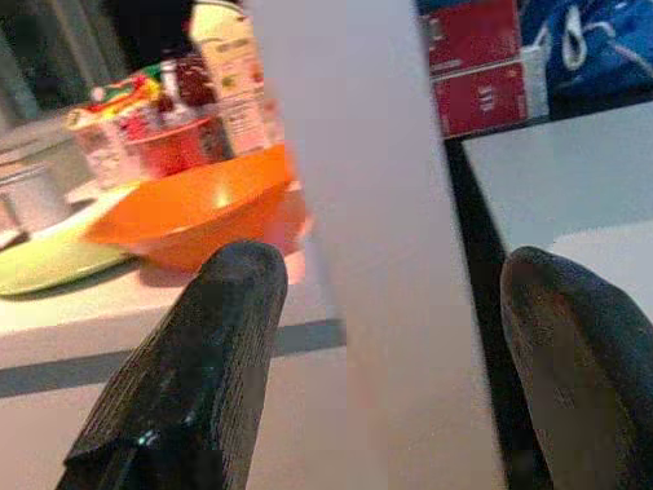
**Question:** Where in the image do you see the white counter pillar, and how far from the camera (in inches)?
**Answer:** column 360, row 171, 12.7in

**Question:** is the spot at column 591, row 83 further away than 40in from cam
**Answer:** no

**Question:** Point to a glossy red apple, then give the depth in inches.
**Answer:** not in this picture

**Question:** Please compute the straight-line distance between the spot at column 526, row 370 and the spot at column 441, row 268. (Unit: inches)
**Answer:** 9.9in

